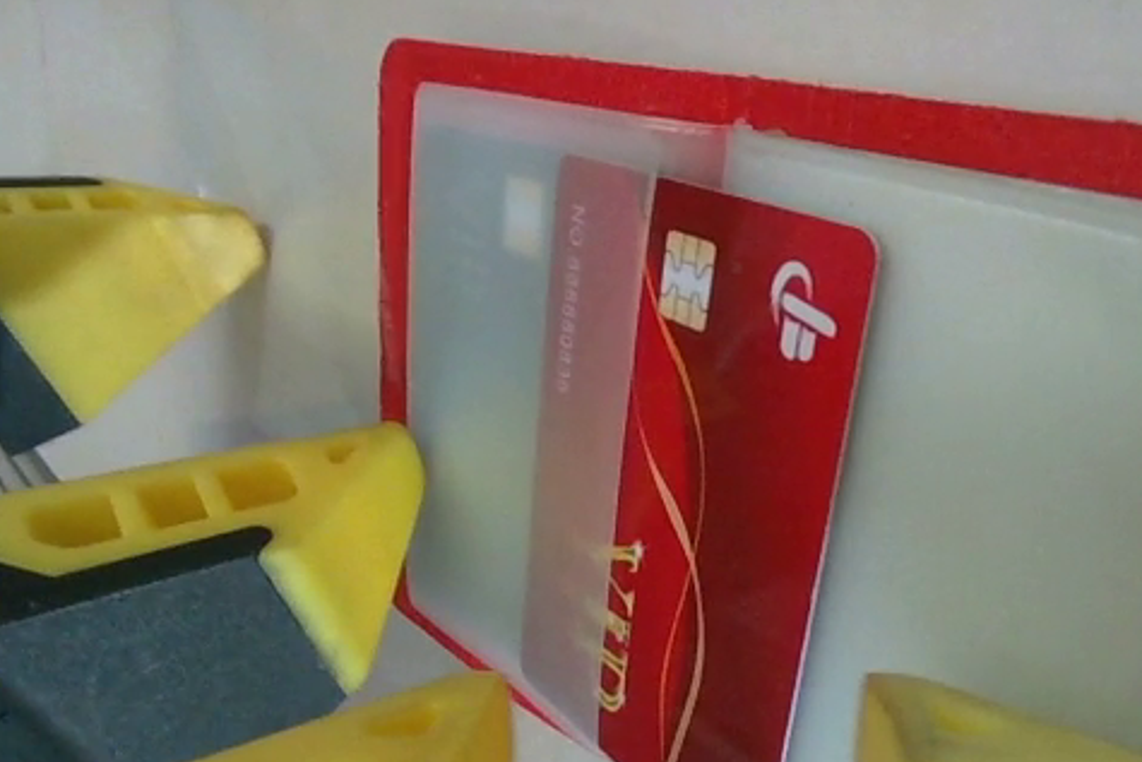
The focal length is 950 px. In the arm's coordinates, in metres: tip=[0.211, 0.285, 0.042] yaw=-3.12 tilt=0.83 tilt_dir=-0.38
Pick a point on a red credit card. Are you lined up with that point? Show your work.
Red credit card: at (736, 525)
Where the gripper would land, going straight down: (853, 630)
Gap right in the image ≈ -0.017 m
Gap up in the image ≈ 0.010 m
Image right, in the arm's axes = (cos(yaw), sin(yaw)) = (cos(-3.12), sin(-3.12)) = (-1.000, -0.022)
Image up, in the arm's axes = (-sin(yaw), cos(yaw)) = (0.022, -1.000)
Move = gap right × image right + gap up × image up = -0.017 × (-1.000, -0.022) + 0.010 × (0.022, -1.000) = (0.017, -0.010) m
Target = tip + move = (0.211, 0.285) + (0.017, -0.010) = (0.228, 0.275) m
Length of the move = √(0.017² + (-0.010)²) = 0.01972 m
Lined up (within 0.02 m)? 0.01972 < 0.02, so yes
